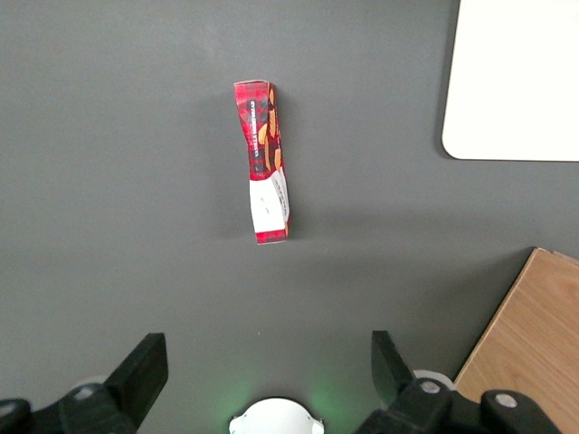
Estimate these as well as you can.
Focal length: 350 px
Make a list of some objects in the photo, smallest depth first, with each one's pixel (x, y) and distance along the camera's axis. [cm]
red snack packet: [255, 99]; 43.5 cm
wooden board: [529, 346]; 52.9 cm

